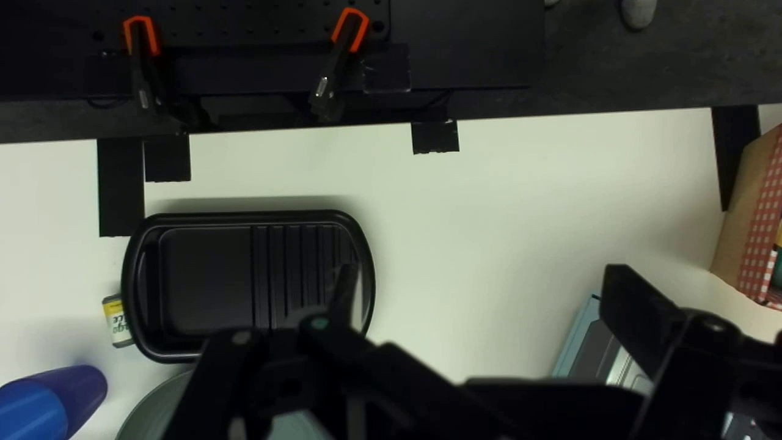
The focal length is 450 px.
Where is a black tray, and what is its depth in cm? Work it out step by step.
Pixel: (223, 271)
Endpoints: (121, 289), (374, 283)
Size in the image = sqrt((374 - 121)^2 + (289 - 283)^2) = 253 px
Actual size ≈ 25.9 cm
Distance from the camera = focal length * actual size / size in the image = 450 * 25.9 / 253 = 46.1 cm
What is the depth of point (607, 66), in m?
1.28
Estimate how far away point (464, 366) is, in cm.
49.1
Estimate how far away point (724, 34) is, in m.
1.27
